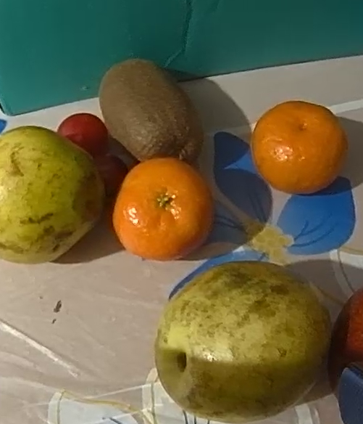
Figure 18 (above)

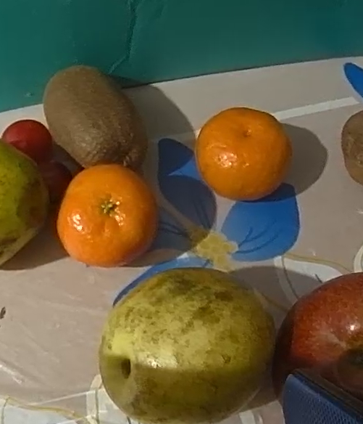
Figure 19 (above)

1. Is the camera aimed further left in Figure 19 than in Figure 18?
no
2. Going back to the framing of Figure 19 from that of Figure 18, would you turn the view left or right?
right
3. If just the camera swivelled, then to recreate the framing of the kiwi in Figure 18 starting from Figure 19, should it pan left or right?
left
